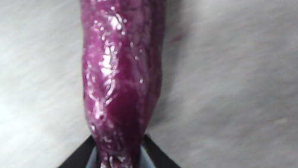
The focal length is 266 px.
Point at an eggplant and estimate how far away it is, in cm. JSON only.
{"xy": [123, 61], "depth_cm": 9.7}
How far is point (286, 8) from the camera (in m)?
0.122
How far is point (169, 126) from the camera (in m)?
0.132
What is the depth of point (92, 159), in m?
0.107
